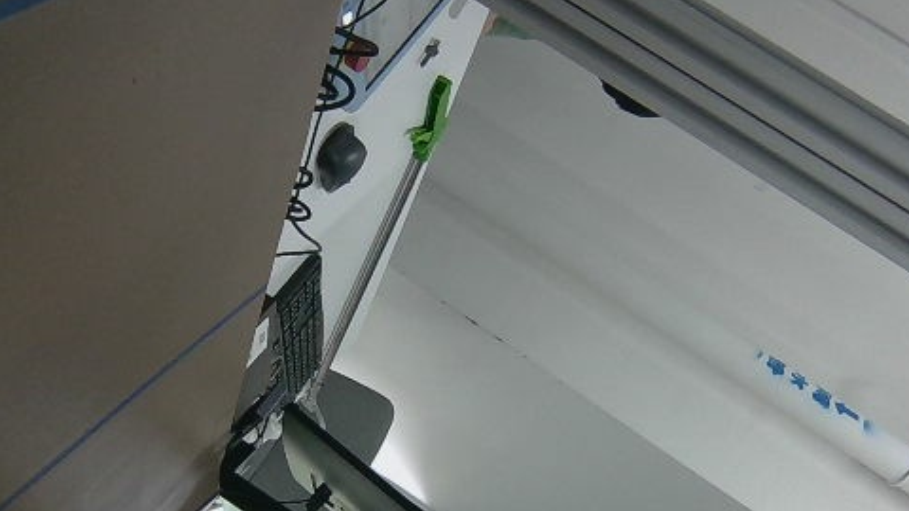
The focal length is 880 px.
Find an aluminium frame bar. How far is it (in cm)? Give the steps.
Position in the image: (733, 89)
Opposite edges: (686, 129), (747, 31)
Span in pixels = √((747 − 686)² + (129 − 31)²) = 115 px
Actual span ≈ 6.3 cm
Distance = focal length × actual span ÷ span in pixels = 880 × 6.3 ÷ 115 = 48.2 cm
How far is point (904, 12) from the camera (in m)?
2.110
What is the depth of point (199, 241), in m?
0.659
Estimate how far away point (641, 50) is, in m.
0.512
